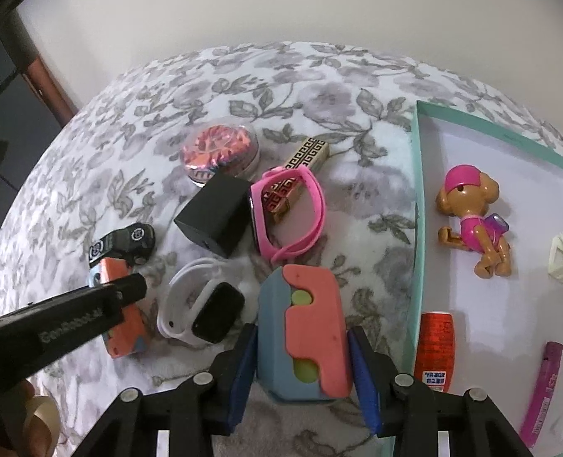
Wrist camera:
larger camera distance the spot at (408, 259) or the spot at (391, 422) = The spot at (408, 259).
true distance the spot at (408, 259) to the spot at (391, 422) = 11.9 centimeters.
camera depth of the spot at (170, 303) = 15.1 centimeters.
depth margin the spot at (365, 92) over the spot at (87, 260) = 4.5 centimeters.
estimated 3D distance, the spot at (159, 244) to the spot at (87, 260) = 10.2 centimeters.
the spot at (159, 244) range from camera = 19.6 centimeters.
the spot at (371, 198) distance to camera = 18.2 centimeters.
